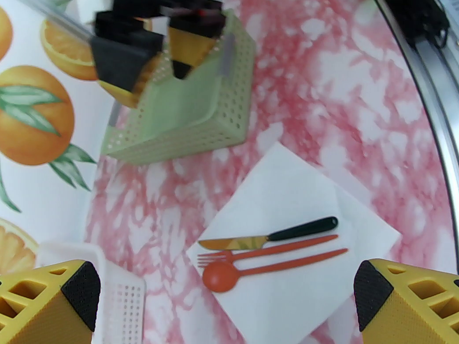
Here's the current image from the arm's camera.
Query: Tell me how to nudge the arm so it's aiming right at the red-orange spoon.
Result: right: 0.3 inches and down: 8.3 inches
Query: Along the direction of approach, how far does the red-orange spoon lie ahead of the tips?
Result: roughly 5.9 inches
Query: Compute the displacement from the fingertips to the napkin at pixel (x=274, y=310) in the end-effector frame.
Result: right: 2.5 inches, down: 8.3 inches and forward: 3.8 inches
Query: hmm, the fork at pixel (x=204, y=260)... left of my hand or right?
Result: left
